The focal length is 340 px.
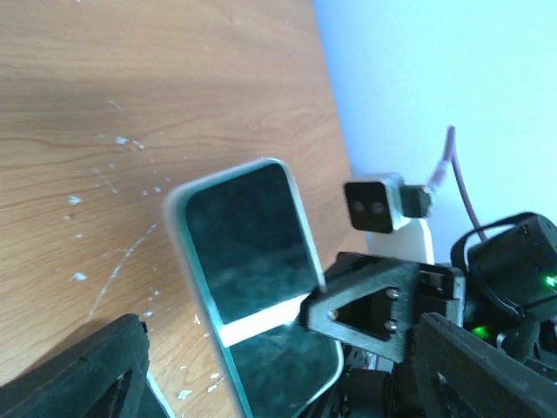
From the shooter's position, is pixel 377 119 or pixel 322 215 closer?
pixel 322 215

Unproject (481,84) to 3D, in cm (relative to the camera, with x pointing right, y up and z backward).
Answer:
(34.9, 21.3, -57.0)

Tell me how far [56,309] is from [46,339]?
16mm

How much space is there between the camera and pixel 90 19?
231mm

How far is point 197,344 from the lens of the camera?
0.897 ft

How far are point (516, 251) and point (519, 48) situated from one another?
1.523ft

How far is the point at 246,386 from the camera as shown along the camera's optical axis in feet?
0.578

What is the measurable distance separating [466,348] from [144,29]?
0.302m

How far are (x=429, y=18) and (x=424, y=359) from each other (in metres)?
0.654

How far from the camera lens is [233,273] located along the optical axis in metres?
0.168

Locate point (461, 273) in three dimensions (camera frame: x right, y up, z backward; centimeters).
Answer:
(12.1, -4.1, -21.9)

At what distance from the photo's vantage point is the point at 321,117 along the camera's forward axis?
22.65 inches

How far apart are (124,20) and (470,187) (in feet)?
1.986

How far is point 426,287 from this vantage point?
22.7 cm

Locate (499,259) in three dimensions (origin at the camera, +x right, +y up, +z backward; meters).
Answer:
(0.165, -0.036, -0.250)

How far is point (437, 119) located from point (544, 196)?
0.220 meters

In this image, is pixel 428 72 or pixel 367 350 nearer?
pixel 367 350

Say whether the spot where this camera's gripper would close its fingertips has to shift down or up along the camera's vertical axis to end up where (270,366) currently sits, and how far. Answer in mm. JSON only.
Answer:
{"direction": "down", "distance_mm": 50}

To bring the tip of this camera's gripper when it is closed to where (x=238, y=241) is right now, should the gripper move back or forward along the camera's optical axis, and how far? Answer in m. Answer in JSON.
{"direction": "forward", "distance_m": 0.074}

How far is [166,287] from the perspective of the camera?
0.838 ft

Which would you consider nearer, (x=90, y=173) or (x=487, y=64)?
(x=90, y=173)

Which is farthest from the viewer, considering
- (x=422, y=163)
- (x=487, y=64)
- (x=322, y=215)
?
(x=422, y=163)

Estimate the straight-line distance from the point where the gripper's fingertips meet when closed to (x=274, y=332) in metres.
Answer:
0.096

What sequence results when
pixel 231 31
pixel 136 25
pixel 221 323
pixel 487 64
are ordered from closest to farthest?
pixel 221 323 → pixel 136 25 → pixel 231 31 → pixel 487 64

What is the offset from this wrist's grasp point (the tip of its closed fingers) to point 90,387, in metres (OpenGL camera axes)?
(-0.039, -0.001, 0.028)

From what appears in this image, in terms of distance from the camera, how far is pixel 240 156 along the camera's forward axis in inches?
14.18

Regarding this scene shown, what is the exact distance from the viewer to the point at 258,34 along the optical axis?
430 mm
